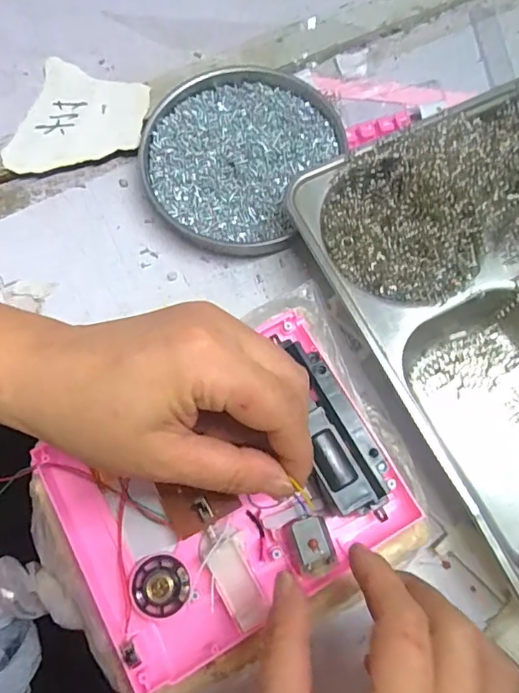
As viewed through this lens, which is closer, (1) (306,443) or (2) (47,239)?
(1) (306,443)

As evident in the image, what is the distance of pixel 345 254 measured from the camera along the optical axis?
311mm

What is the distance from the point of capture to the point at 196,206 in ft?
1.165

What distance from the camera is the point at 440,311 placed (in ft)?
0.986

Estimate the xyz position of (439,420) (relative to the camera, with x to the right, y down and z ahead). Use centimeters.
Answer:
(10.9, 4.5, 31.5)

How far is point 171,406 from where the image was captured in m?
0.194

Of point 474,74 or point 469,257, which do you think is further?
point 474,74

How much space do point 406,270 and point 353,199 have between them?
0.181 feet

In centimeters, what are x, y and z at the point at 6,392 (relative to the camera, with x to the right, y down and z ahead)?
(-10.1, 1.8, 20.5)

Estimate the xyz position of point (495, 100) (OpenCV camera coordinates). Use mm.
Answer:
(155, -161, 339)

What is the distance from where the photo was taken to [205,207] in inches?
14.01

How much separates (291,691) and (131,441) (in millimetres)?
111

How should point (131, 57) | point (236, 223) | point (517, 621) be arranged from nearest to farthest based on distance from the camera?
point (517, 621)
point (236, 223)
point (131, 57)

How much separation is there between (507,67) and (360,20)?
11.8 centimetres

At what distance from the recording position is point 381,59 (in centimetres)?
39.1

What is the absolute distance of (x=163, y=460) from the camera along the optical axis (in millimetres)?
202

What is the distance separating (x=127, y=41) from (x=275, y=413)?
0.340m

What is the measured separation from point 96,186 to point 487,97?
0.892 ft

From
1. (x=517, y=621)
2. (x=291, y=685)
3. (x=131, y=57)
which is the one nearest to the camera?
(x=291, y=685)

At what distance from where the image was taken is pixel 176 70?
15.25 inches

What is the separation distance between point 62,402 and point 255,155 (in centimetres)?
24.0

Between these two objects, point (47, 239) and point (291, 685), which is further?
point (47, 239)

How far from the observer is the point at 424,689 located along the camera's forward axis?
0.173 m
